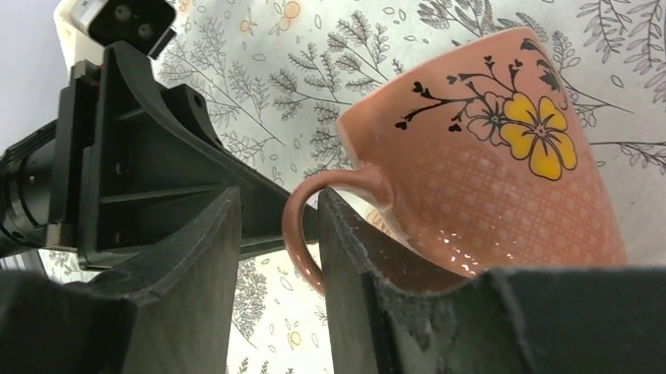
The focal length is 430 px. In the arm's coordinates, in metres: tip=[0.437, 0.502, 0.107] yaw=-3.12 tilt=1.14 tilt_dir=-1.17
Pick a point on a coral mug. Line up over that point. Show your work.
Coral mug: at (475, 174)
Where the gripper would land: (288, 195)
Gap right in the picture ≈ 0.060 m
Gap up in the picture ≈ 0.006 m
Picture right, in the arm's axes = (cos(yaw), sin(yaw)) = (cos(-3.12), sin(-3.12)) = (-1.000, -0.022)
Picture up, in the arm's axes = (-sin(yaw), cos(yaw)) = (0.022, -1.000)
Move = gap right · picture right + gap up · picture up = 0.060 · (-1.000, -0.022) + 0.006 · (0.022, -1.000) = (-0.060, -0.007) m
Goal = tip + move = (0.437, 0.502) + (-0.060, -0.007) = (0.377, 0.495) m
Length of the move = √((-0.060)² + (-0.007)²) = 0.060 m
Lined up to begin with (within 0.02 m)? 0.060 ≥ 0.02, so no
